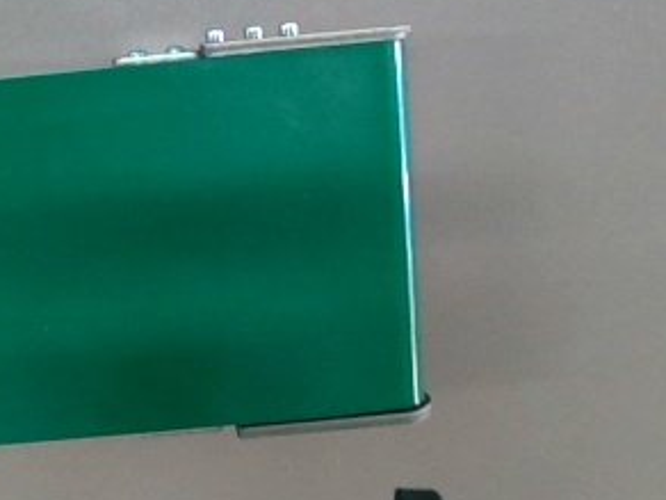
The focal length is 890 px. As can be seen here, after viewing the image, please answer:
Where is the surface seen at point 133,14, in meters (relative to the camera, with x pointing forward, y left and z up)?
(0.387, 0.090, 0.107)

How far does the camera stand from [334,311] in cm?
36.1

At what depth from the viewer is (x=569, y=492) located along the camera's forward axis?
0.475 meters

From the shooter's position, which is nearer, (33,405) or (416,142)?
(33,405)

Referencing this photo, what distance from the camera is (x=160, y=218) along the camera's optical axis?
1.117ft

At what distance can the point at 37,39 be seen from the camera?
15.08 inches

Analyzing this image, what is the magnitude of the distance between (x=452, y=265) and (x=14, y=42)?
0.231 m

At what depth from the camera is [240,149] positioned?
339 mm

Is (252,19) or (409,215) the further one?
(252,19)

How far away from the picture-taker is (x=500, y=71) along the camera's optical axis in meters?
0.417

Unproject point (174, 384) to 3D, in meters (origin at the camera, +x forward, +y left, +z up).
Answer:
(0.357, 0.065, -0.054)

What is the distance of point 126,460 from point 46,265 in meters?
0.141

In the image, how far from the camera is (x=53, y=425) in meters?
0.353

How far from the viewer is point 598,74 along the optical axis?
16.70 inches

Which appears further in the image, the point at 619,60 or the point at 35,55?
the point at 619,60

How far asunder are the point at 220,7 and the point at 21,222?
0.135 m

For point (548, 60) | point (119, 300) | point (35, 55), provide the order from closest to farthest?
1. point (119, 300)
2. point (35, 55)
3. point (548, 60)

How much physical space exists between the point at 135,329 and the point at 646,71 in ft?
0.859

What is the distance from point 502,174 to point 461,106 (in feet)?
0.126

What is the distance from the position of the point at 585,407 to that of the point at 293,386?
17.3 centimetres

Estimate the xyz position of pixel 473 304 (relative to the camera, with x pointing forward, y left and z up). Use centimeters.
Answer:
(44.3, -6.6, -2.6)

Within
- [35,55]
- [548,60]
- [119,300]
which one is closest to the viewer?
[119,300]

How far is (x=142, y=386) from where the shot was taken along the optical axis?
35.5 cm
